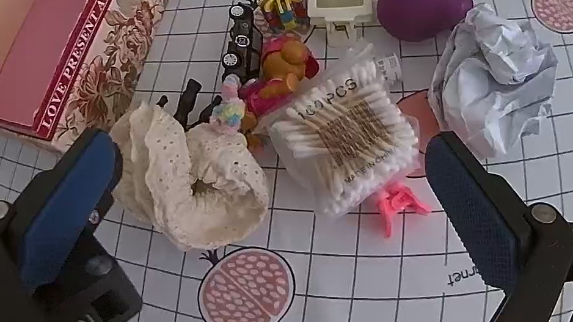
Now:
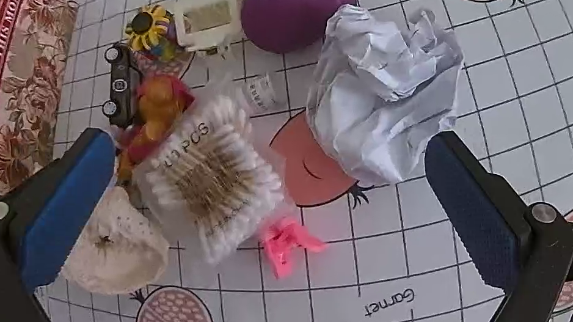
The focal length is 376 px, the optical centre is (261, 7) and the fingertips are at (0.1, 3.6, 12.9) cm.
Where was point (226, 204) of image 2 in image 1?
[367, 153]
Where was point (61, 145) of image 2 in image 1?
[144, 93]
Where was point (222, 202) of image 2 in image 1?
[364, 151]
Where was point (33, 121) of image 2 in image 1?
[124, 62]
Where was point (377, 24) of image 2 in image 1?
[507, 21]
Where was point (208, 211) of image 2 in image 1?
[345, 159]
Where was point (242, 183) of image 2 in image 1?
[385, 136]
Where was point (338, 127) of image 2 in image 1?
[464, 100]
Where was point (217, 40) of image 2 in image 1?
[349, 18]
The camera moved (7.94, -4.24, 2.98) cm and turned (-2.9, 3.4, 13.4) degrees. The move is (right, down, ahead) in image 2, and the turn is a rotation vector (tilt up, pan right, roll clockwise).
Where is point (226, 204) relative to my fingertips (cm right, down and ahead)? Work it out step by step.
Same point in image 1: (367, 153)
Lens distortion: too large to triangulate
Depth ≈ 18.1 cm
Right of the camera ≈ -1.9 cm
Down from the camera ≈ 10.6 cm
Offset = (right, down, depth) − fingertips = (-1.9, 10.6, 18.1) − (0.1, 3.6, 12.9) = (-2.0, 7.0, 5.2) cm
Is that point where the fingertips would close? no
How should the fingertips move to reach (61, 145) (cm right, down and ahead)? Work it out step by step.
Same point in image 1: (144, 93)
Lens distortion: too large to triangulate
Depth ≈ 29.3 cm
Right of the camera ≈ -18.4 cm
Down from the camera ≈ 12.7 cm
Offset = (right, down, depth) − fingertips = (-18.4, 12.7, 29.3) − (0.1, 3.6, 12.9) = (-18.5, 9.1, 16.4) cm
Is that point where the fingertips would close? no
